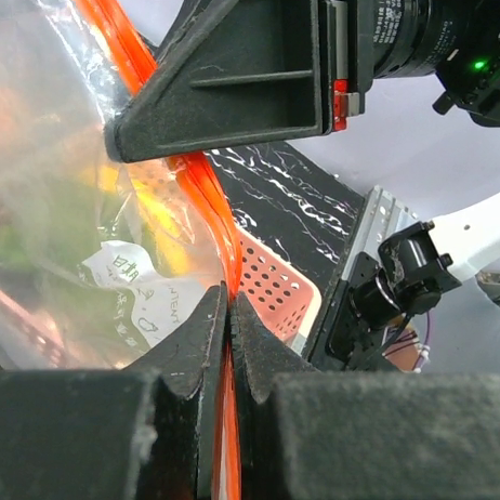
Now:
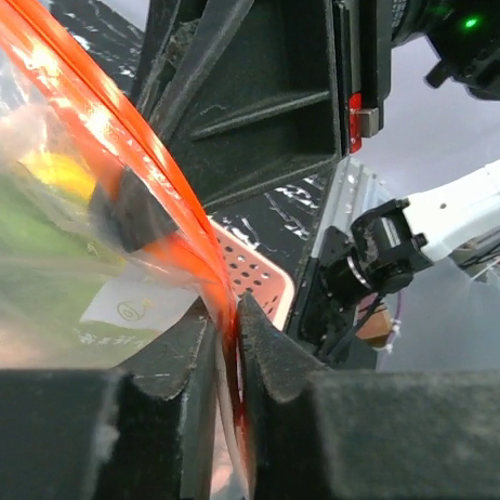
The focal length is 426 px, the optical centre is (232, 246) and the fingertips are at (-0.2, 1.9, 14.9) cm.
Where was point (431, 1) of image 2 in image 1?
[429, 33]
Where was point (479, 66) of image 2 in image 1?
[481, 95]
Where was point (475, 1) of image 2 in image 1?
[479, 44]
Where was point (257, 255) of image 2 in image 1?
[286, 267]
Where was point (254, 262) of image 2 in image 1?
[284, 273]
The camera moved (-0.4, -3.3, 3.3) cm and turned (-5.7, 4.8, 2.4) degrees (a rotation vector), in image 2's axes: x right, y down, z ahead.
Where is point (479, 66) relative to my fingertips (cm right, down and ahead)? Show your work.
Match in image 1: (481, 95)
Lens distortion: small
Without the rotation = (481, 95) rotated by (5.7, -4.8, -2.4) degrees = (437, 44)
Disparity in x = 437 − 479 = -42 px
Pixels from centre = 437 − 232 = 205 px
Depth = (focal length × move right − pixels from centre × move ahead) ÷ disparity = (426 × (-0.4) − 205 × 3.3) ÷ (-42) = (-170.4 − 676.5) ÷ (-42) = -846.9 ÷ (-42) = 20.2 cm
Right of the camera ≈ 12.0 cm
Down from the camera ≈ -8.6 cm
Offset = (right, down, depth) − fingertips = (12.0, -8.6, 20.2) − (-0.2, 1.9, 14.9) = (12.2, -10.5, 5.3) cm
Between the fingers? no
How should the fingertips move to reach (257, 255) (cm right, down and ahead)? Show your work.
Match in image 1: (286, 267)
Lens distortion: small
Without the rotation = (286, 267) rotated by (5.7, -4.8, -2.4) degrees = (250, 223)
Disparity in y = 223 − 255 = -32 px
Pixels from centre = 223 − 246 = -23 px
Depth = (focal length × move down − pixels from centre × move ahead) ÷ disparity = (426 × (-3.3) − (-23) × 3.3) ÷ (-32) = (-1405.8 − (-75.9)) ÷ (-32) = -1329.9 ÷ (-32) = 41.6 cm
Right of the camera = (x − centre x) × depth ÷ focal length = (257 − 232) × 41.6 ÷ 426 = 2.4 cm
Down from the camera = (y − centre y) × depth ÷ focal length = (255 − 246) × 41.6 ÷ 426 = 0.9 cm
Offset = (right, down, depth) − fingertips = (2.4, 0.9, 41.6) − (-0.2, 1.9, 14.9) = (2.6, -1.0, 26.7) cm
Between the fingers? no
